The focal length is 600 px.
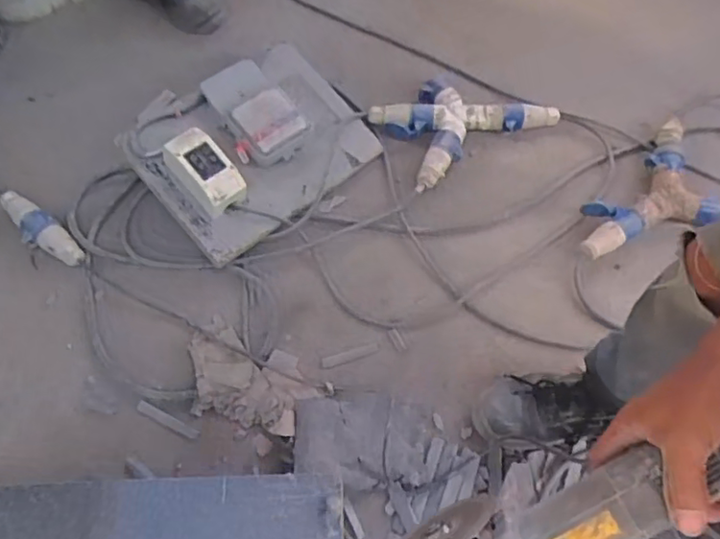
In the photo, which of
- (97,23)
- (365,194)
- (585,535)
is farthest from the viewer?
(97,23)

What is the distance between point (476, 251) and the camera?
3.588 feet

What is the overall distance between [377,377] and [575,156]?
0.591 m

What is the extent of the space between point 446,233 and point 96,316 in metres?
0.631

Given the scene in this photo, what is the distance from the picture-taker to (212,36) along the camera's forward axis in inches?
51.33

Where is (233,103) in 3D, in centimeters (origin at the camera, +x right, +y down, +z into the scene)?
(-23.5, -31.0, 112.3)

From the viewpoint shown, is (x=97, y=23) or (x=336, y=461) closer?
(x=336, y=461)

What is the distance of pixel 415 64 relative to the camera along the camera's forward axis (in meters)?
1.316

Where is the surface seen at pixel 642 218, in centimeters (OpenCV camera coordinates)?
(51.6, -9.4, 110.0)

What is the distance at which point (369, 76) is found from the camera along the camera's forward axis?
1.340 meters

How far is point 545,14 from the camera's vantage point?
145.1 cm

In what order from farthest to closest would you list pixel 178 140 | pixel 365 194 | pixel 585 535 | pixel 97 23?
pixel 97 23
pixel 365 194
pixel 178 140
pixel 585 535

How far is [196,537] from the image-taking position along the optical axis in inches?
26.71

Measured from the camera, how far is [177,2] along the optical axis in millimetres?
1285

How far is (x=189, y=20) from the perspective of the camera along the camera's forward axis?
4.261ft

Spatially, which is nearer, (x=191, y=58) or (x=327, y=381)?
(x=327, y=381)

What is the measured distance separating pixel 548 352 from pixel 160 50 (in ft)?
3.267

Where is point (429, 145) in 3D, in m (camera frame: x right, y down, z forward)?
(0.136, -0.242, 1.175)

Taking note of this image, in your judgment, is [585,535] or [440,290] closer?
[585,535]

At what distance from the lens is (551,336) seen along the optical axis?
1034 mm

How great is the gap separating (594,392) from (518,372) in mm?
172

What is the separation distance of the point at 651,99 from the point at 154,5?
1122 mm

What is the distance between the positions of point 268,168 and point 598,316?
2.098 ft
